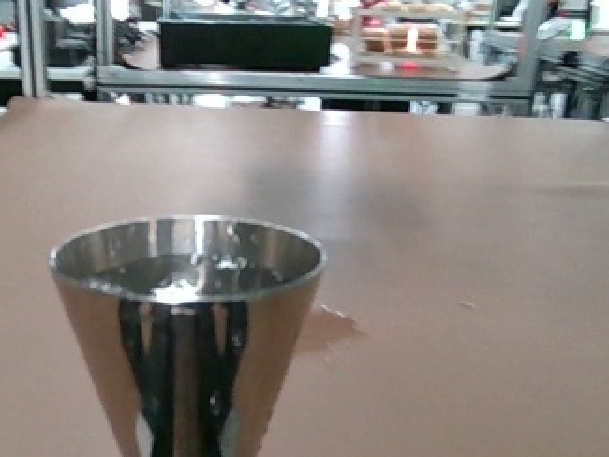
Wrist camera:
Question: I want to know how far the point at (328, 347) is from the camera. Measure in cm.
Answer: Approximately 50.3 centimetres.

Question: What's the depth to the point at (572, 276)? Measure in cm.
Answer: Approximately 66.4 centimetres.

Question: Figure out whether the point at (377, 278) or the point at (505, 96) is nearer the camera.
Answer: The point at (377, 278).

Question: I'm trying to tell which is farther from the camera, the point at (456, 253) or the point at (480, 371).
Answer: The point at (456, 253).

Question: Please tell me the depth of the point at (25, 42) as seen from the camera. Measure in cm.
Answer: Approximately 134.2 centimetres.

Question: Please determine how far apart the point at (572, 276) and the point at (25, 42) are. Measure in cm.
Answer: Approximately 109.3 centimetres.

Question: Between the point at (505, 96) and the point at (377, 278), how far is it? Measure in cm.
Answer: Approximately 157.9 centimetres.

